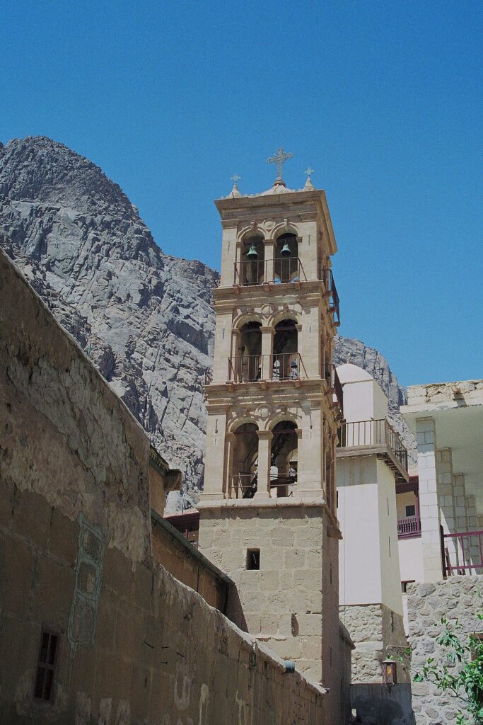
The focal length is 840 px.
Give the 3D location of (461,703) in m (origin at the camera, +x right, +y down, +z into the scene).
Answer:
(3.60, 5.57, 13.77)

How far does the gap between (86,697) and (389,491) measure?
86.4ft

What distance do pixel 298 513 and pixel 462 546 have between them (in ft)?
14.8

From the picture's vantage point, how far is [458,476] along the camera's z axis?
59.9 feet

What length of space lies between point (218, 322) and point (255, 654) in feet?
46.8

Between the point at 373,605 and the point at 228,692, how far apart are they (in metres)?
20.1

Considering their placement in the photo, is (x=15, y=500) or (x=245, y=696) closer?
(x=15, y=500)

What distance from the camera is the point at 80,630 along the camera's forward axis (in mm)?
4133

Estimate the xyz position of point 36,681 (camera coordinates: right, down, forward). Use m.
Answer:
(-0.90, 1.39, 3.68)

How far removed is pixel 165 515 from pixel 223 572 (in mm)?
15522

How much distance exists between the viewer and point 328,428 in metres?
21.8

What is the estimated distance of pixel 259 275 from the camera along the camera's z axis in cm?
2352

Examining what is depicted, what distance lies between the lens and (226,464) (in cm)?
2064

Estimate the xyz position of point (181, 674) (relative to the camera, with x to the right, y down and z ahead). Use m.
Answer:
(-0.43, 2.22, 5.99)

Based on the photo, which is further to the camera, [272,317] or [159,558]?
[272,317]

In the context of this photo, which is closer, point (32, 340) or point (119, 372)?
point (32, 340)

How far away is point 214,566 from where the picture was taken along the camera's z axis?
18375mm

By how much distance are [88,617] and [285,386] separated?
17.0m

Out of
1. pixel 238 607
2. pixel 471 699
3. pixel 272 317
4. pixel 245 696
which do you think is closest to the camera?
pixel 245 696

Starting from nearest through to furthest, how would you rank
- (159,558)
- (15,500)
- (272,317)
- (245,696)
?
(15,500), (245,696), (159,558), (272,317)

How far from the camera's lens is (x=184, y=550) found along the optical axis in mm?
16250

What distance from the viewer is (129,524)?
4965 millimetres

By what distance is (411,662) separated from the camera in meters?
14.2
